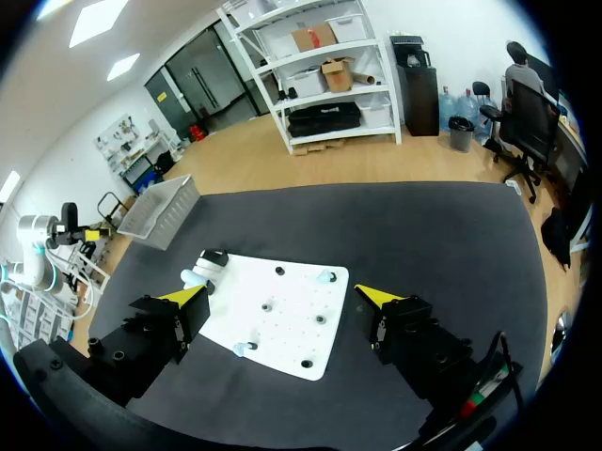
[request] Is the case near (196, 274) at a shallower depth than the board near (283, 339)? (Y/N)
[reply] N.
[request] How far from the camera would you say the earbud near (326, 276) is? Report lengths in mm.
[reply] Estimated at 267 millimetres.
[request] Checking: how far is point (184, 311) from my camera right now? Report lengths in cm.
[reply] Its depth is about 7.4 centimetres.
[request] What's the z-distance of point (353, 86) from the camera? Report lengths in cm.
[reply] Roughly 137.3 centimetres.
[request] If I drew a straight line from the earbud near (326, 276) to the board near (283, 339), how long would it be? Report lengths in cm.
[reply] About 10.6 centimetres.
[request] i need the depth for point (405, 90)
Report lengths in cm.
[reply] Somewhere near 134.3 centimetres.
